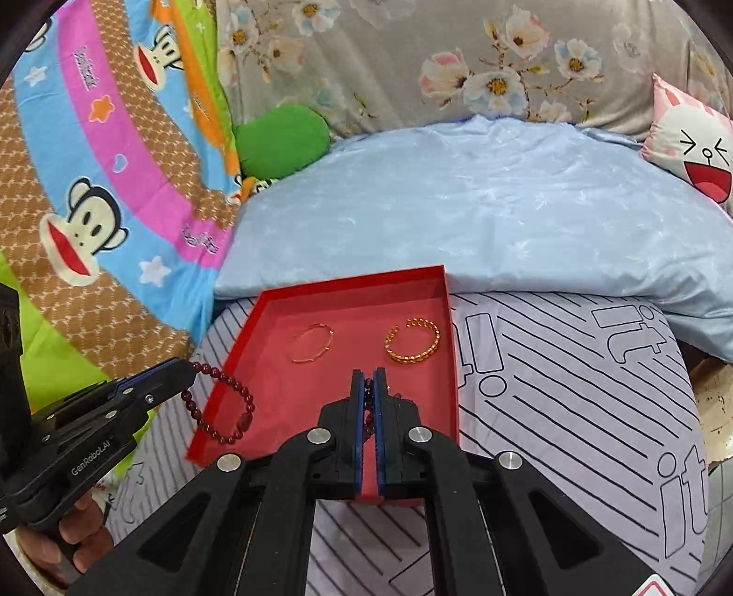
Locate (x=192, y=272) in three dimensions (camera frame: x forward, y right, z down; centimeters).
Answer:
(48.2, -33.2, -5.2)

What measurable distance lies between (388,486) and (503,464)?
3.1cm

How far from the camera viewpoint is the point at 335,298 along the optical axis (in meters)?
0.367

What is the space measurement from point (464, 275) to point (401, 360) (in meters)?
0.122

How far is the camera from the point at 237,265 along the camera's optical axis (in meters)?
0.481

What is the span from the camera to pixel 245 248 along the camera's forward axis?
0.520 m

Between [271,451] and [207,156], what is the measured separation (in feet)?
2.451

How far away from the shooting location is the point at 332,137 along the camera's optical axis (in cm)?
98.8

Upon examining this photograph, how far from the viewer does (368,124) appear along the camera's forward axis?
36.52 inches

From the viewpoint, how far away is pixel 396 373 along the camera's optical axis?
28.3 cm

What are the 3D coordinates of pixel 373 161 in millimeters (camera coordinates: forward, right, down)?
(733, 19, -373)

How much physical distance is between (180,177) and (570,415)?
0.800 m

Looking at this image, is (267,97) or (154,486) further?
(267,97)

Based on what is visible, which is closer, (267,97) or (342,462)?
(342,462)

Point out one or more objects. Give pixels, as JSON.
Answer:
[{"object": "dark brown bead bracelet", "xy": [368, 400]}]

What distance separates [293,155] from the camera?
865 millimetres

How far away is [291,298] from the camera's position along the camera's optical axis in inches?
14.89

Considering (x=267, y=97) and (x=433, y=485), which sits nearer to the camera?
(x=433, y=485)
